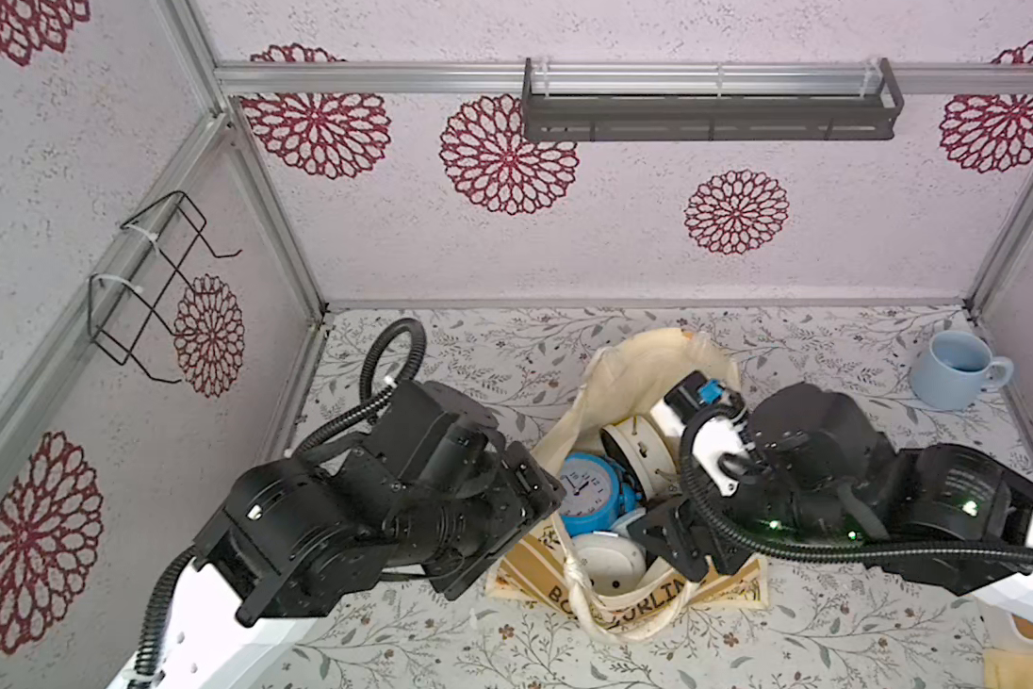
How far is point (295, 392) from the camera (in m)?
1.168
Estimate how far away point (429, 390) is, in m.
0.436
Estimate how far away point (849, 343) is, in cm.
118.4
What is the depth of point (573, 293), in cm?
126.3
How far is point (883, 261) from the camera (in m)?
1.216
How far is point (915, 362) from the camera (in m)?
1.147
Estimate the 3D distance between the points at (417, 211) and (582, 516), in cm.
59.0
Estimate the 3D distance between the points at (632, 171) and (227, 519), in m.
0.825
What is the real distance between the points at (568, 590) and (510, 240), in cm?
68.4
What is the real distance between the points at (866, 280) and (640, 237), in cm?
42.0
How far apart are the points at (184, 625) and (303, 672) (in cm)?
54.4
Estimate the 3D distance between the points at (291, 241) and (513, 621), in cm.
71.6
